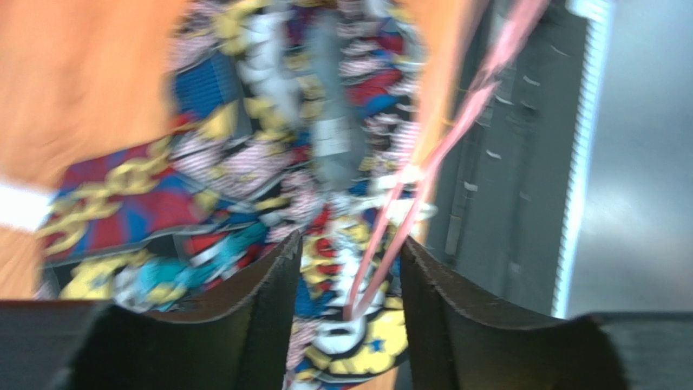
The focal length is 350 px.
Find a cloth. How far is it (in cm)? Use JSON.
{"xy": [174, 209], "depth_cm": 28.6}
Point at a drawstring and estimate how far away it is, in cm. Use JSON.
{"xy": [487, 83], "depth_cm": 38.8}
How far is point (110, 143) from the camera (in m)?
0.326
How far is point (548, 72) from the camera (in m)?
0.393
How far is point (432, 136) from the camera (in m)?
0.373
